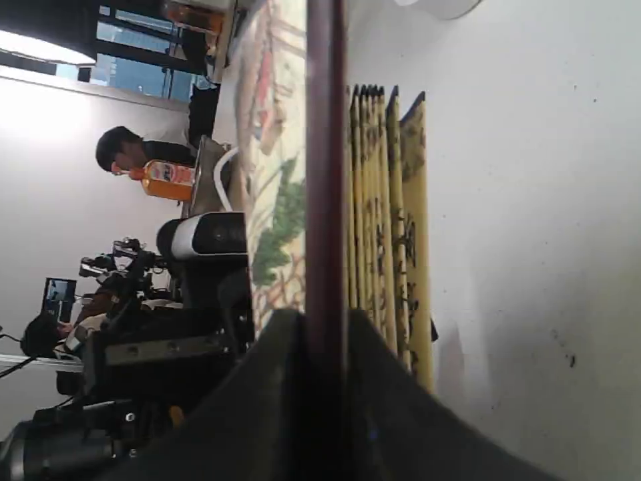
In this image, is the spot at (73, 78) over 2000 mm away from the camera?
Yes.
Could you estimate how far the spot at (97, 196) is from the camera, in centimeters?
346.2 cm.
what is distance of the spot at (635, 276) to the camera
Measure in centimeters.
21.8 cm.
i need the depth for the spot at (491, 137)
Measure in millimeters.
322 mm.
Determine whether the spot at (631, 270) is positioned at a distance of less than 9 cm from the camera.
No.
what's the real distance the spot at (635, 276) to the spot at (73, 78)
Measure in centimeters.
403.4 cm.
